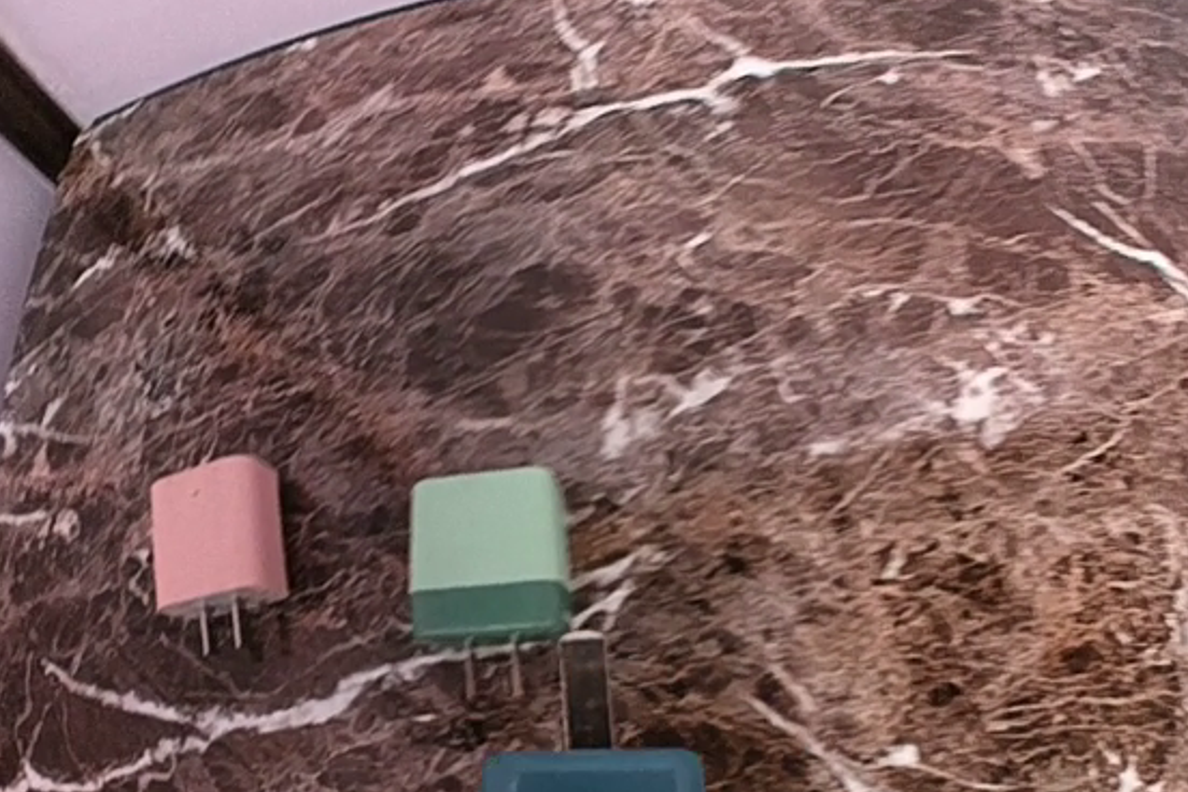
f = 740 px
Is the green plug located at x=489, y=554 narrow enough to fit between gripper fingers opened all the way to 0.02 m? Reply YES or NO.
NO
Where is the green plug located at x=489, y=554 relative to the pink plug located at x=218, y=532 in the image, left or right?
right
